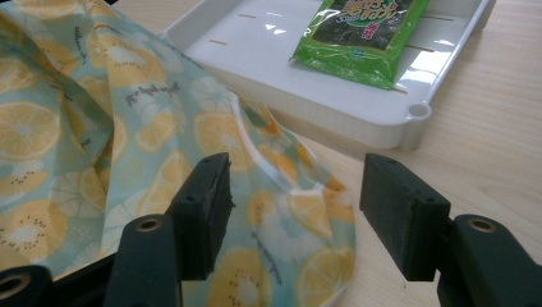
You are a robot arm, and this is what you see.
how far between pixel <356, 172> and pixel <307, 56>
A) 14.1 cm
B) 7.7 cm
A)
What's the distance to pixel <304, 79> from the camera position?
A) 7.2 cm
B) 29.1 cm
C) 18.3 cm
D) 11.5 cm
B)
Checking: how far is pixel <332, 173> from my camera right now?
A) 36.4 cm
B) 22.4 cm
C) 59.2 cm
B)
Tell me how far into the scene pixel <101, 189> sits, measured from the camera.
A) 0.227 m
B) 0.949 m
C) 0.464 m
A)
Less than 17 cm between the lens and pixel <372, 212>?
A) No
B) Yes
B)
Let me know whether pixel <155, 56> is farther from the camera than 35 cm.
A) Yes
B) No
B)
